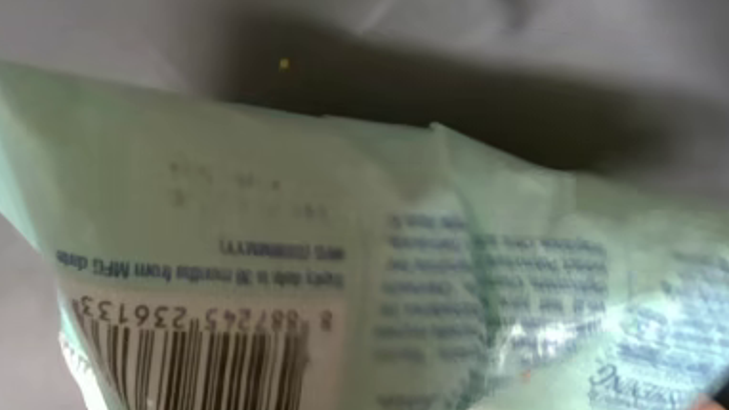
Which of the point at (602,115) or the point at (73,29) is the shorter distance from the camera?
The point at (73,29)

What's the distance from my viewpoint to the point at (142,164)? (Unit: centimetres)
7.4 cm

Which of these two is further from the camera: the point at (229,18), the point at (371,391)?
The point at (229,18)

